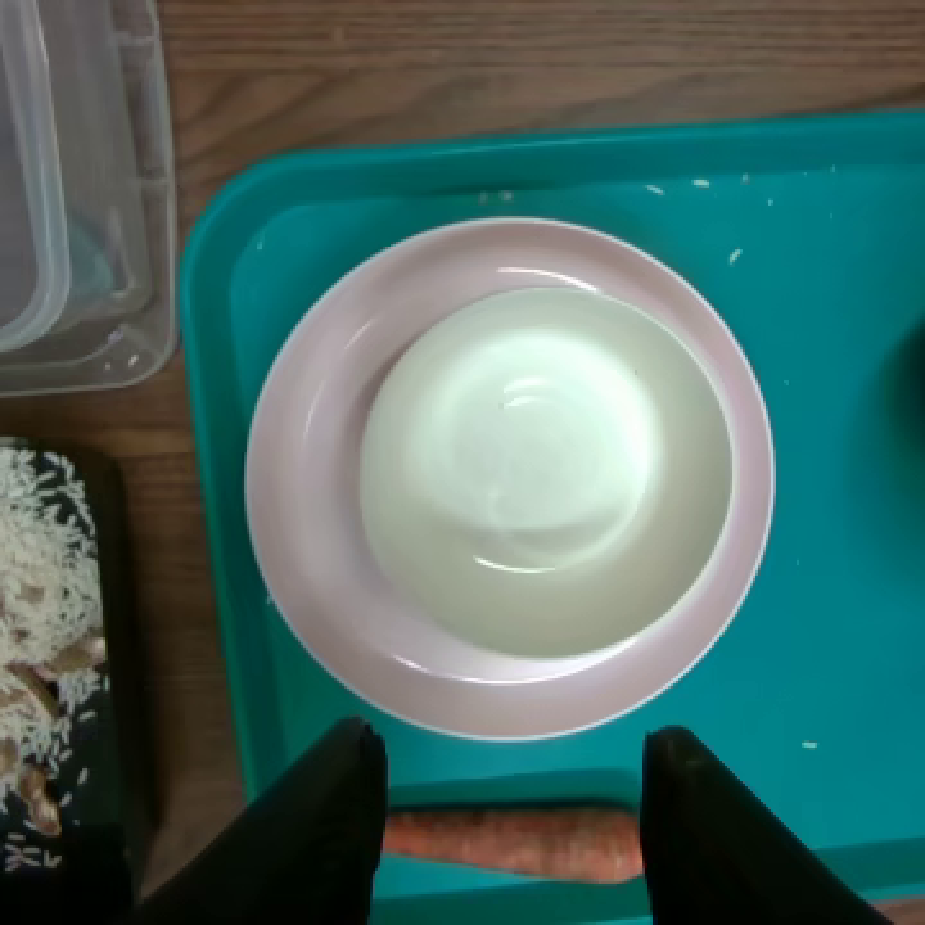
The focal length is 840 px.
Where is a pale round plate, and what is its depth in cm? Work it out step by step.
Position in the image: (458, 689)
Opposite edges: (247, 479), (772, 479)
Apparent size = 772 - 247 = 525 px
Actual size ≈ 18.5 cm
Distance = focal length * actual size / apparent size = 840 * 18.5 / 525 = 29.6 cm
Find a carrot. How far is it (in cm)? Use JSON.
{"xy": [574, 844], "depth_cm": 31.3}
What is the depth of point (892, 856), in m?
0.343
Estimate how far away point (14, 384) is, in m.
0.297
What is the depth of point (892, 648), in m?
0.334
